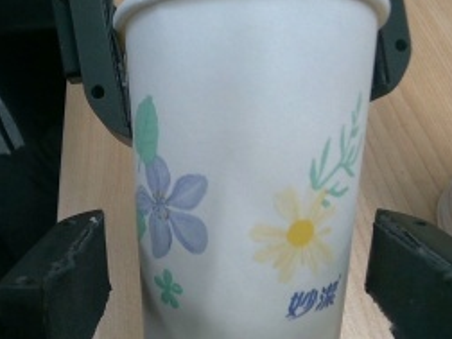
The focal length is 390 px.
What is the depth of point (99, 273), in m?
0.091
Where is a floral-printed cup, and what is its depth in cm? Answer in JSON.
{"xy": [250, 65], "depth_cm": 7.8}
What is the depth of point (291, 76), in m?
0.079
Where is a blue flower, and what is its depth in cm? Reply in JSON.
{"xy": [160, 205], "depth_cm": 9.0}
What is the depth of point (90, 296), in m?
0.085
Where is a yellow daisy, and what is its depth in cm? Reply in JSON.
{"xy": [295, 248], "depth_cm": 8.6}
